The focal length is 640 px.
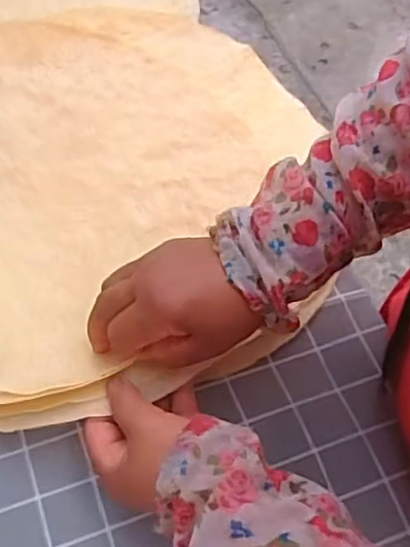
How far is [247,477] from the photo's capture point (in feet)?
1.170

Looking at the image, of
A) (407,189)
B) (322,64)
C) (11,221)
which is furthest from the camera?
(322,64)

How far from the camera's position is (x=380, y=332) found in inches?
20.91

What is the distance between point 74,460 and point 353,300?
0.835 feet

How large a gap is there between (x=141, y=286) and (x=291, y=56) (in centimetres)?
143.0

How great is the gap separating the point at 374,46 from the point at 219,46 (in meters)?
1.259

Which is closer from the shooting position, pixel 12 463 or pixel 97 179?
pixel 12 463

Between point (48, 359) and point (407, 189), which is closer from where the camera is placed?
point (407, 189)

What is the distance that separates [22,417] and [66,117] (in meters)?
0.271

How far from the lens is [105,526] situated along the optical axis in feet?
1.425

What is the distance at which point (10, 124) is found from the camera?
0.543m

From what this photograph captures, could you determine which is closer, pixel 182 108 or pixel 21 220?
pixel 21 220

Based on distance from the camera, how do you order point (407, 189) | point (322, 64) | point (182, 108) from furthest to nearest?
point (322, 64), point (182, 108), point (407, 189)

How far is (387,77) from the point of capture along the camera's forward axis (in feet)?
1.255

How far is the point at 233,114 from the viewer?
60.0cm

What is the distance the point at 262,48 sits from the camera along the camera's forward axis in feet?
5.541

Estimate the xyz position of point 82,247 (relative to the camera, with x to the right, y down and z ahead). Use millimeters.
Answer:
(-100, -21, 512)

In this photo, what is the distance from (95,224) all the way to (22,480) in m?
0.208

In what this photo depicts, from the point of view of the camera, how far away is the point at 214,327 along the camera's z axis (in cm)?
39.3

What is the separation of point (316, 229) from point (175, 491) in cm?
16.9

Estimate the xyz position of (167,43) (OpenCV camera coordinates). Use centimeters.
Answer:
(-3.8, -22.9, 63.2)

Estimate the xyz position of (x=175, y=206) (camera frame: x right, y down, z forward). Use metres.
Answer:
(-0.026, -0.057, 0.546)

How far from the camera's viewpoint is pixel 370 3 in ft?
6.036
